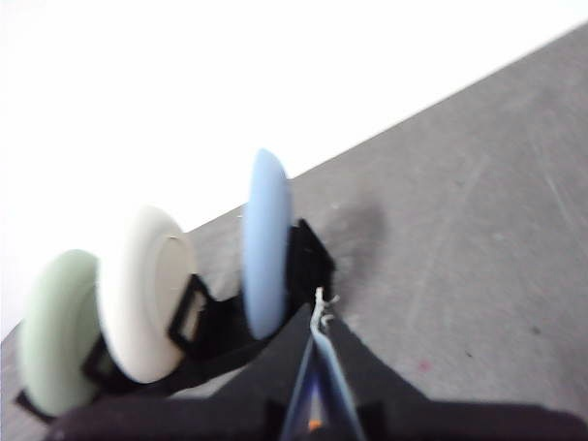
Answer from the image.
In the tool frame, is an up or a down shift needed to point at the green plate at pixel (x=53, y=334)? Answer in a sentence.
For pointing at the green plate at pixel (x=53, y=334), the required vertical shift in the gripper's own frame is down.
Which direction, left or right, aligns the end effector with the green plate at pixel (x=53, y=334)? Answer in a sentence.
Relative to my fingers, the green plate at pixel (x=53, y=334) is on my left.
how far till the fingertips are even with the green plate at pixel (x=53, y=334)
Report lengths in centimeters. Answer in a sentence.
Depth-wise, along the approach, the green plate at pixel (x=53, y=334) lies in front of the fingers by 27.4 centimeters.
